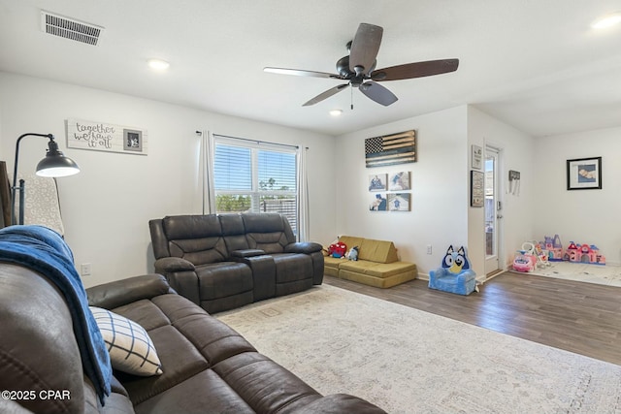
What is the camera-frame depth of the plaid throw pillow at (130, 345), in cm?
120.3
